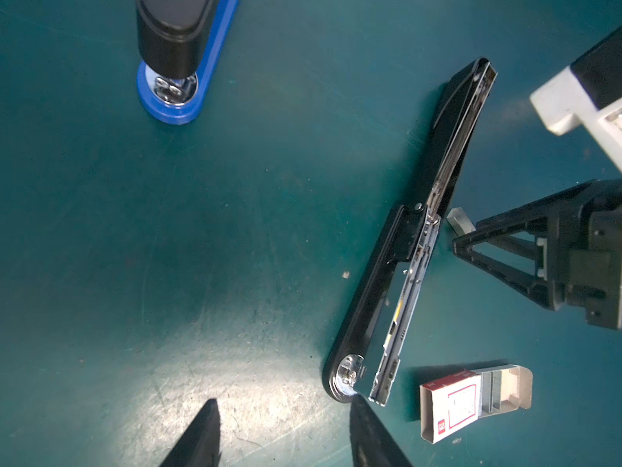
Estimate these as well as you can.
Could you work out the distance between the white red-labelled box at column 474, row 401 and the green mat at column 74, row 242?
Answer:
roughly 33.0 cm
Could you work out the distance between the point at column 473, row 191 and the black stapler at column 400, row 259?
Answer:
roughly 13.4 cm
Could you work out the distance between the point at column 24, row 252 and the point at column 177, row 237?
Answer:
roughly 7.4 cm
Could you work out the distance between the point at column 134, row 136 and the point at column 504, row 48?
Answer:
roughly 36.5 cm
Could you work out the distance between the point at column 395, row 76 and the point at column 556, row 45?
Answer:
roughly 25.2 cm
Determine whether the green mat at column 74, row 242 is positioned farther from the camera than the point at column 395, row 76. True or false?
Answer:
false
